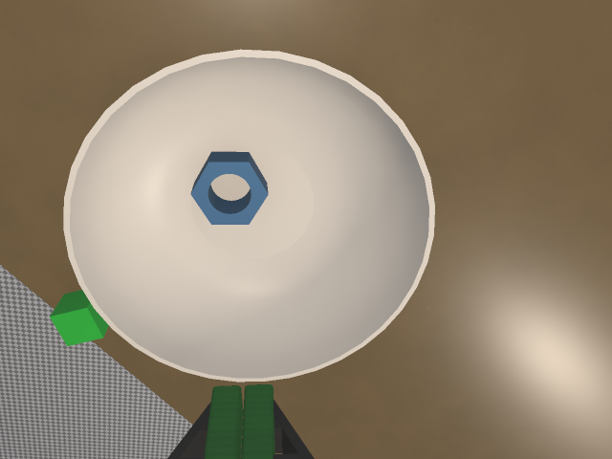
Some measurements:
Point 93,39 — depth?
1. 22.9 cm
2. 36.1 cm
1. 22.9 cm
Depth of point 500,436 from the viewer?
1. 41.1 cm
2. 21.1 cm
1. 41.1 cm
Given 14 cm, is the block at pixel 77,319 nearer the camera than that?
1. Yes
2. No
2. No
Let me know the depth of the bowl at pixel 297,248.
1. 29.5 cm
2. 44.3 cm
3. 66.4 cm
1. 29.5 cm
